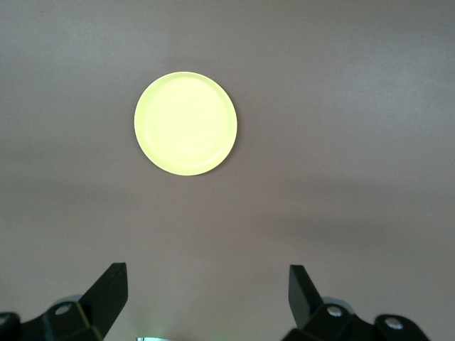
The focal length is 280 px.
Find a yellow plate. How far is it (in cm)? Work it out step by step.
Position in the image: (185, 118)
Edges: (185, 72), (185, 175)
Size in the image = 175 - 72 = 103 px
True size ≈ 18.7 cm
Depth = focal length × true size / size in the image = 280 × 18.7 / 103 = 50.8 cm
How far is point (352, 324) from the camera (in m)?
0.100
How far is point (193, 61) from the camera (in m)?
0.489
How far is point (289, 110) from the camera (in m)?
0.505
